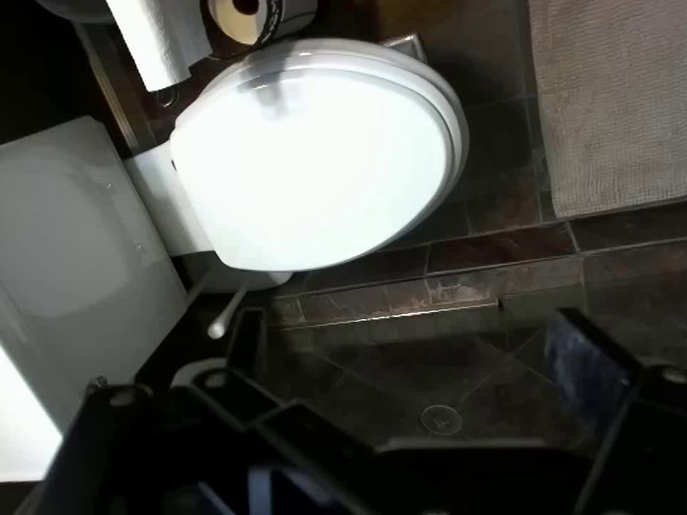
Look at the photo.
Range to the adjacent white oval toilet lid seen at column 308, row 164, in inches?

Around 32.8 in

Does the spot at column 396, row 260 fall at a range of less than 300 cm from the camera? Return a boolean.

True

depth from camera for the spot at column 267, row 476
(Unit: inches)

Around 3.6 in

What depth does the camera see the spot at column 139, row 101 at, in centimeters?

Around 120.5 cm

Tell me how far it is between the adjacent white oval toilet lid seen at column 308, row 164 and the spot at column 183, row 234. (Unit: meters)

Around 0.317 m

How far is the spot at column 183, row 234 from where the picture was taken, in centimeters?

Around 99.5 cm

